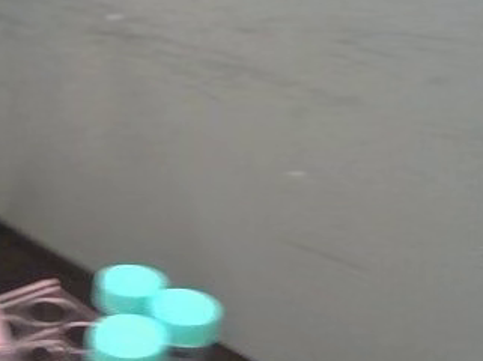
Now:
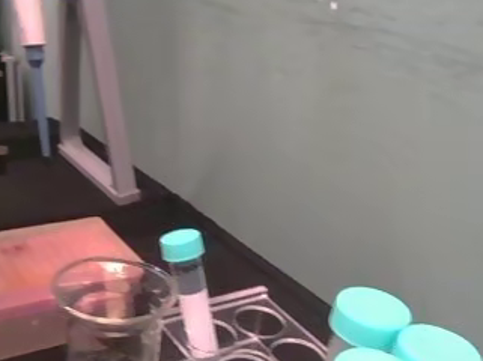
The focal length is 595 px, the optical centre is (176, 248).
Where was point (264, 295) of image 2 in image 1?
[56, 287]
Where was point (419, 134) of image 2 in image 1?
[201, 131]
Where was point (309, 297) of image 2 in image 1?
hidden
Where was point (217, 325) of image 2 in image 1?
[9, 320]
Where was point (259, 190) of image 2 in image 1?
[69, 196]
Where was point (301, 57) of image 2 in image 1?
[91, 66]
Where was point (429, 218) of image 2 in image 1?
[220, 205]
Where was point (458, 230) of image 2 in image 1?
[244, 213]
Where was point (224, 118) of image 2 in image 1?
[27, 129]
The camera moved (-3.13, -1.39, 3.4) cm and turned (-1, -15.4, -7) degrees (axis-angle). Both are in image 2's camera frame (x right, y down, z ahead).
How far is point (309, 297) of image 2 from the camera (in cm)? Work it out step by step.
In image 1: hidden, so can't triangulate
Depth by eye ~ 51.2 cm
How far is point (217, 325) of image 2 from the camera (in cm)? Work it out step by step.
In image 1: (9, 320)
Lens distortion: small
Without the rotation = (9, 320) rotated by (1, 15.4, 7) degrees = (166, 296)
Parallax in x = 166 - 217 = -51 px
Pixels from centre = 166 - 176 = -10 px
Depth = (focal length * move right - pixels from centre * move ahead) / parallax = (595 * (-3.13) - (-10) * 3.4) / (-51) = (-1862.35 - (-34)) / (-51) = -1828.35 / (-51) = 35.9 cm
